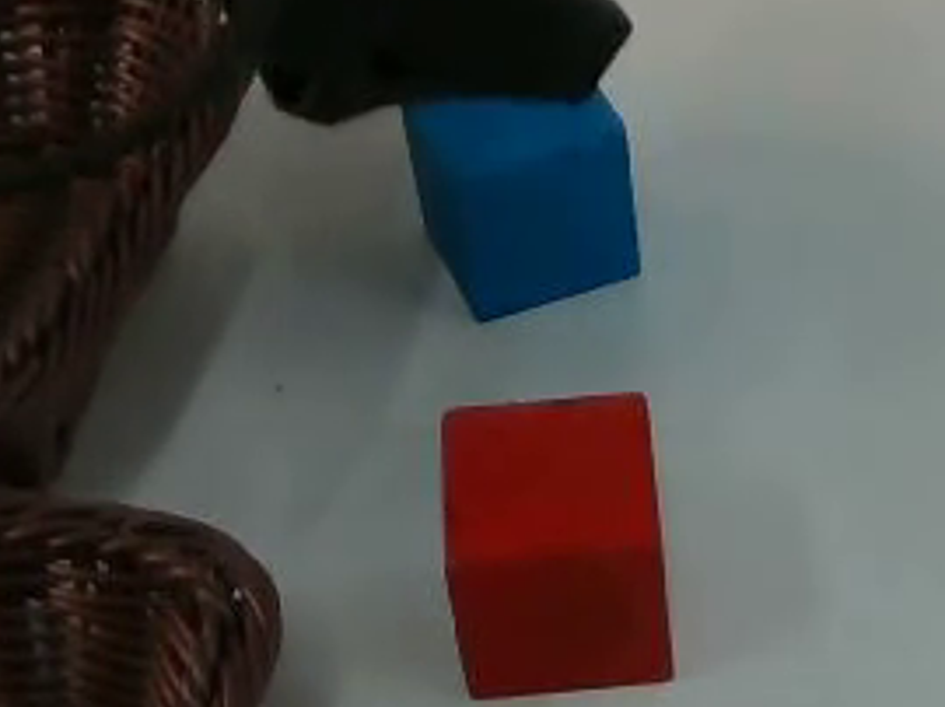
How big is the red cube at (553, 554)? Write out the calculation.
Actual size: about 6.6 cm
Opposite edges: (538, 404), (567, 689)
Size in pixels = sqrt((567 - 538)^2 + (689 - 404)^2) = 286 px
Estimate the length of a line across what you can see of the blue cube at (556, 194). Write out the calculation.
Actual size: about 5.7 cm
Opposite edges: (423, 217), (631, 182)
Size in pixels = sqrt((631 - 423)^2 + (217 - 182)^2) = 211 px
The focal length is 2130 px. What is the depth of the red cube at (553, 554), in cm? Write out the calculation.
Depth = focal length * actual size / size in pixels = 2130 * 6.6 / 286 = 49.2 cm
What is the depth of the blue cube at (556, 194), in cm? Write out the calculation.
Depth = focal length * actual size / size in pixels = 2130 * 5.7 / 211 = 57.5 cm
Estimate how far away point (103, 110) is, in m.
0.599
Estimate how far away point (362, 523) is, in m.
0.536
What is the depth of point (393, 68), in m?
0.410
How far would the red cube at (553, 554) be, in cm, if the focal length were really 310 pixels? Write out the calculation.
Depth = focal length * actual size / size in pixels = 310 * 6.6 / 286 = 7.2 cm
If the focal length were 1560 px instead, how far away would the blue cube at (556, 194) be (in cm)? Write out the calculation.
Depth = focal length * actual size / size in pixels = 1560 * 5.7 / 211 = 42.1 cm
